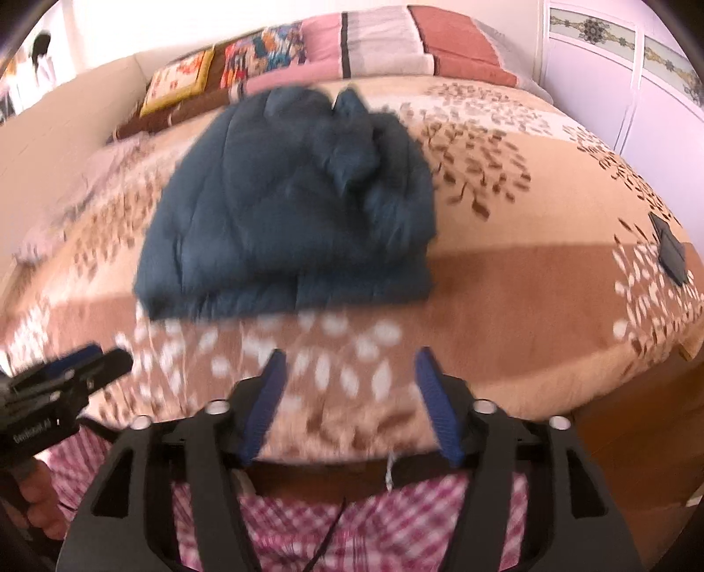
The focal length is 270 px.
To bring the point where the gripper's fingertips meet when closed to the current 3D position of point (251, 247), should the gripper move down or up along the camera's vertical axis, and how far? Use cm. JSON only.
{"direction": "up", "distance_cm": 6.3}

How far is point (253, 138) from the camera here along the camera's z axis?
0.648ft

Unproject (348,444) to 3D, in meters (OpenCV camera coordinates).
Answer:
(-0.001, 0.116, 0.178)

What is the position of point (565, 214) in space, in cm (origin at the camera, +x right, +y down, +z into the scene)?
(29.3, -10.1, 27.1)

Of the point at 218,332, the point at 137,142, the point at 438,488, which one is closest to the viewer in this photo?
the point at 438,488

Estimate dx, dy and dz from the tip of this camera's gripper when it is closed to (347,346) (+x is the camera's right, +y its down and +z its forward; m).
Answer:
(-0.003, 0.010, 0.090)

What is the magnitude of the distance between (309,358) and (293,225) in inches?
4.31

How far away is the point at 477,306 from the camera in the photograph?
0.726 ft

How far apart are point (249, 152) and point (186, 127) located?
871mm

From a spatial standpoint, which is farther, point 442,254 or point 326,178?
point 442,254

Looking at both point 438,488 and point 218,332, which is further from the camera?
point 218,332

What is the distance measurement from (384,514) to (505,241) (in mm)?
294

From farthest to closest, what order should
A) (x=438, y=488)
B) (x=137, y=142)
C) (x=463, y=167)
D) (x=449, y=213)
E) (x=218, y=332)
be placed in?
1. (x=137, y=142)
2. (x=463, y=167)
3. (x=449, y=213)
4. (x=218, y=332)
5. (x=438, y=488)

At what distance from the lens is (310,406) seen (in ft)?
0.640

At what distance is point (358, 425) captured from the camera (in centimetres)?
18.4

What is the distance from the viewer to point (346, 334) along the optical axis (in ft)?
0.735

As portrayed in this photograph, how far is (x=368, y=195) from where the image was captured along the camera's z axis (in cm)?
18.6

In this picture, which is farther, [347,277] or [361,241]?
[347,277]

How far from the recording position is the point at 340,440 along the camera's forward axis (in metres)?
0.180

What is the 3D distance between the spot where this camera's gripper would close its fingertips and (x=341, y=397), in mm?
82

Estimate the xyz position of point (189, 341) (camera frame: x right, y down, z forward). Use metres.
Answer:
(-0.159, 0.052, 0.234)

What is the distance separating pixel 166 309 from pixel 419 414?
23.4cm

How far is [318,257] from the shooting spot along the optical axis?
169 mm

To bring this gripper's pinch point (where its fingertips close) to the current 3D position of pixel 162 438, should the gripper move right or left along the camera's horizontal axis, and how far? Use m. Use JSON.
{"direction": "left", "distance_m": 0.059}

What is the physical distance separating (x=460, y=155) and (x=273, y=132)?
297 millimetres

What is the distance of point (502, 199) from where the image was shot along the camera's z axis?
11.55 inches

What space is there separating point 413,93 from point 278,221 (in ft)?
2.210
